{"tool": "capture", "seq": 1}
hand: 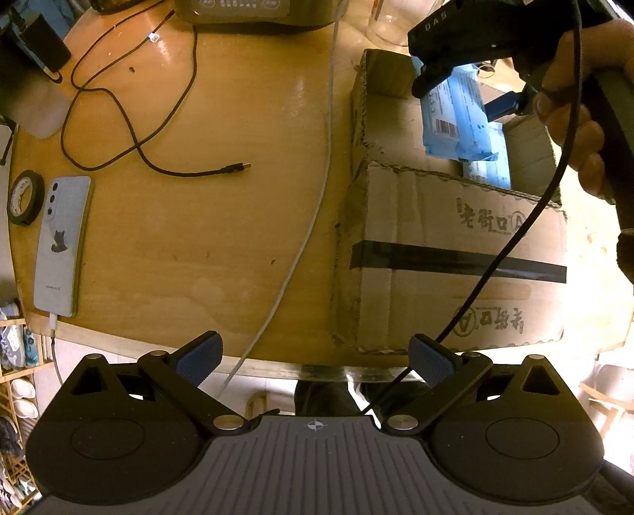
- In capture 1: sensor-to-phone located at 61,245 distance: 23.1 cm
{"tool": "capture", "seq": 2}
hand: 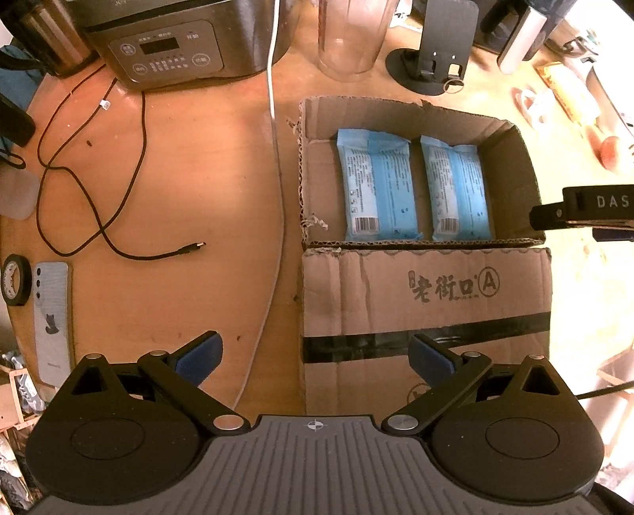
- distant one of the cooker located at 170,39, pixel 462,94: pixel 462,94
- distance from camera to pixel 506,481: 3.6 cm
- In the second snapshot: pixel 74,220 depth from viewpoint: 26.6 cm
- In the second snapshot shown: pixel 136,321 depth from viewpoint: 26.0 cm
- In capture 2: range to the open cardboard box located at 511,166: 24.8 cm
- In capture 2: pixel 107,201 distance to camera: 27.1 cm
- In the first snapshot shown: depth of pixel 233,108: 27.2 cm
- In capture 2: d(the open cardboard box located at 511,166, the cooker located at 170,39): 35.5 cm
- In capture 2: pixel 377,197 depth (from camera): 26.3 cm
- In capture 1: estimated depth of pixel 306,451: 5.1 cm
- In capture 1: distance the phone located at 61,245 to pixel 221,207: 19.2 cm
